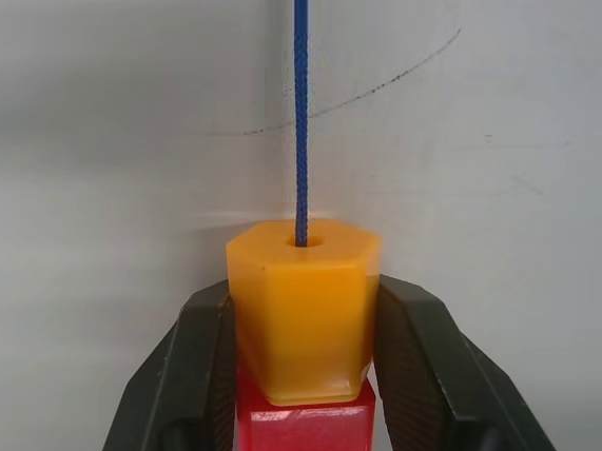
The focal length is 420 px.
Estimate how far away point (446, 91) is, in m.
0.092
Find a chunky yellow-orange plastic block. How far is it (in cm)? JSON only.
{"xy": [303, 299], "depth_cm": 7.6}
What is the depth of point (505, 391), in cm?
6.2
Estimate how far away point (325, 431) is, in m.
0.087
